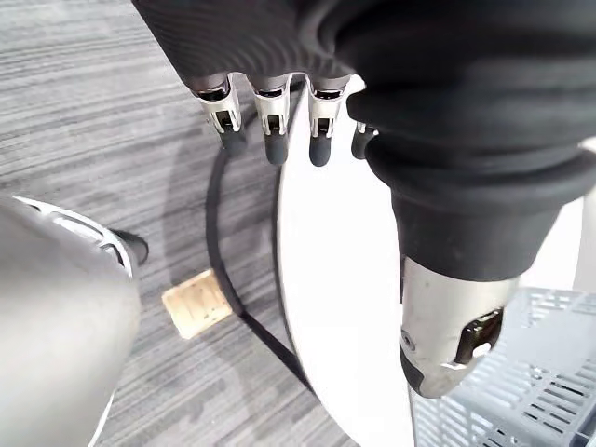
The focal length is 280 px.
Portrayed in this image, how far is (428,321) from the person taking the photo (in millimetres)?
87

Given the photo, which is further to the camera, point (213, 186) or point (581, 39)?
point (213, 186)

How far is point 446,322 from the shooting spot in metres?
0.083

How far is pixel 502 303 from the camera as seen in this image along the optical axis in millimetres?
77

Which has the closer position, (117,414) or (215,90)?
(215,90)

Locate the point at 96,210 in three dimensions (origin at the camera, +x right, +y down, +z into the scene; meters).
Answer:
(-0.378, -0.038, 0.510)

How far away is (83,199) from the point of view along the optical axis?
19.62 inches

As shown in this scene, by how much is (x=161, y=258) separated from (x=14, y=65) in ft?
1.268

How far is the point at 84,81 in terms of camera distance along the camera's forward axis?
0.485 meters

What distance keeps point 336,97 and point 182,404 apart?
2.314ft

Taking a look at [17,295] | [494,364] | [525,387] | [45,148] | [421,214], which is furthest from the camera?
[45,148]

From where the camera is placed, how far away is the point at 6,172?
0.444 m

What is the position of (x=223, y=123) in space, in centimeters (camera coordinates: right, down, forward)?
(-4.2, -5.6, 14.6)

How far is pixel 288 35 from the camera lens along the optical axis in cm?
7.0

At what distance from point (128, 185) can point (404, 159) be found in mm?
590

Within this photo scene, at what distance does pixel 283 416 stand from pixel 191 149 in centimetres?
69.6

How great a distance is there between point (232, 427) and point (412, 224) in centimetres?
78.4

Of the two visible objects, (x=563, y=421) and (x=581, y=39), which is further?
(x=563, y=421)

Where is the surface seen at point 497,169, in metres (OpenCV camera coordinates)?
(0.038, -0.012, 0.055)

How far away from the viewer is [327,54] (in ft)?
0.236

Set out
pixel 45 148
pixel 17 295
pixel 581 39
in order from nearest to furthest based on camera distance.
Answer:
pixel 581 39
pixel 17 295
pixel 45 148

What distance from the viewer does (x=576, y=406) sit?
0.235 m

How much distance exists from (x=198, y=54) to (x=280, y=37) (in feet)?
0.095
